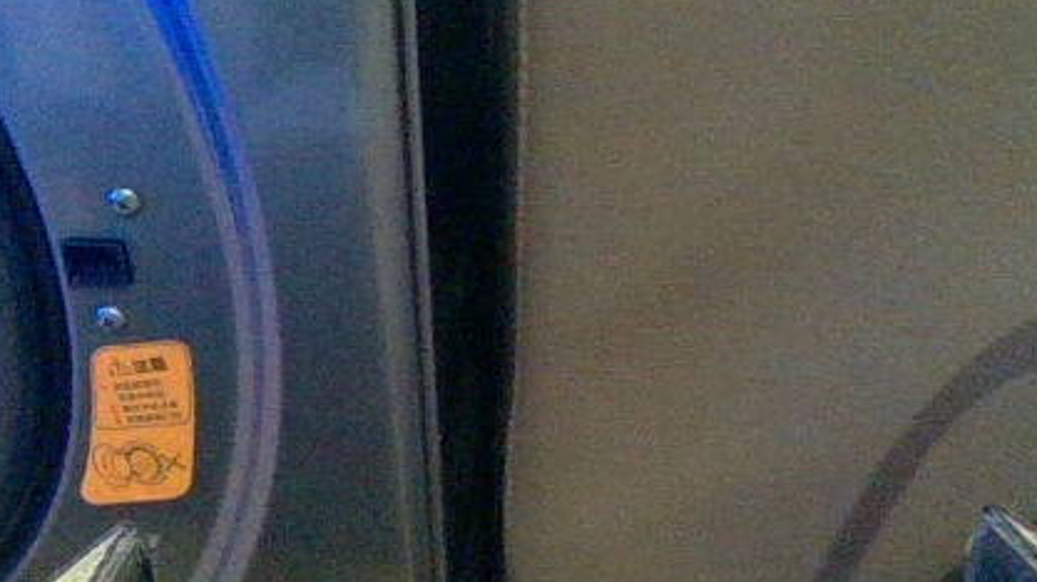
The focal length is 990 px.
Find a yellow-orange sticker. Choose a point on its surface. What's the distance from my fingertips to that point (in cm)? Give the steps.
Where the fingertips would meet: at (533, 540), depth ~ 10.0 cm
Yellow-orange sticker: at (142, 381), depth ~ 29.6 cm
Ahead = object depth - fingertip depth = 29.6 - 10.0 = 19.6 cm
Right of the fingertips ~ -10.2 cm
Down from the fingertips ~ -0.3 cm
Straight-line distance = sqrt(ahead**2 + right**2 + down**2) = sqrt(19.6**2 + (-10.2)**2 + (-0.3)**2) = 22.1 cm
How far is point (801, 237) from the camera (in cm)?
27.0
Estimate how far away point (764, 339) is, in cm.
28.7
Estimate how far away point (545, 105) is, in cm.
26.1
